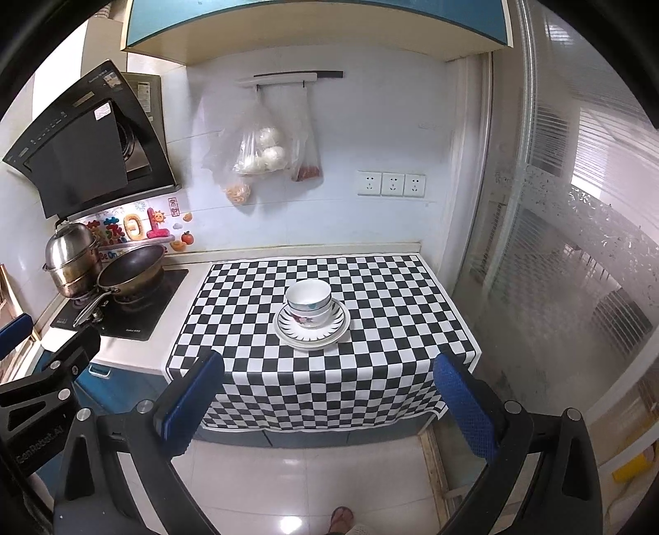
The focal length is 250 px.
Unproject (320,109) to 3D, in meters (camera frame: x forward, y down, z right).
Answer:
(0.717, -0.559, -0.029)

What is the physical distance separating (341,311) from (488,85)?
2.783 feet

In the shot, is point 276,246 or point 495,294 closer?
point 495,294

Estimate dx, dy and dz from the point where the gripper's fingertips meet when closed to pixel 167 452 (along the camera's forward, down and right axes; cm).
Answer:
(-7.5, 1.9, -5.2)

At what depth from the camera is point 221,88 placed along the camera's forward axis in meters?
0.63

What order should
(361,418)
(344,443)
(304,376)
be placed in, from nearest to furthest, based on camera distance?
(304,376) → (361,418) → (344,443)

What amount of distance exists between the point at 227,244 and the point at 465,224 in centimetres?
92.8

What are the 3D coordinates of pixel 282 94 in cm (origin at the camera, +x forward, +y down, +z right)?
(66.6, -59.4, -15.2)

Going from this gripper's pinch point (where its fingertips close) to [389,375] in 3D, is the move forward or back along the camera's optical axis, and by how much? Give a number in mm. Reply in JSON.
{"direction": "forward", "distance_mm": 471}

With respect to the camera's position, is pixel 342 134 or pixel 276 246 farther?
pixel 276 246

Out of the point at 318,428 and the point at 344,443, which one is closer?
the point at 318,428

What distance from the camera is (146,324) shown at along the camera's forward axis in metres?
0.69

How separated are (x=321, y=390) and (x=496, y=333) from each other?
592 millimetres

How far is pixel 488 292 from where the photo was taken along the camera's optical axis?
0.76 m

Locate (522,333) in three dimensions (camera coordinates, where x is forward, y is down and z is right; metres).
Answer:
(0.581, 0.162, 0.566)

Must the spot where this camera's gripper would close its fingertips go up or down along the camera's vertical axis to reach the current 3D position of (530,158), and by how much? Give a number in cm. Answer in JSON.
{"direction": "up", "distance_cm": 35.8}

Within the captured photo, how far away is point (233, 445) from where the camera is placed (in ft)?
3.36

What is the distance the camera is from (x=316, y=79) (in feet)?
2.07

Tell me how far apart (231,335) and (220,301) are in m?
0.17

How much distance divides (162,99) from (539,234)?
127.8 cm

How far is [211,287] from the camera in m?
0.86

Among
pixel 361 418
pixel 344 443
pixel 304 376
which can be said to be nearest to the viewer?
pixel 304 376

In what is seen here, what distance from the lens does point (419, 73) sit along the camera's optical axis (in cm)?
63.8

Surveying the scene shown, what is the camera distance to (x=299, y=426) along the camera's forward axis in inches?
28.61

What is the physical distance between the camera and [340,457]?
1009 millimetres

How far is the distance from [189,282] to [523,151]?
3.941 ft

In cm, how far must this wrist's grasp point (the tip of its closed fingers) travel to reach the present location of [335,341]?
51.9
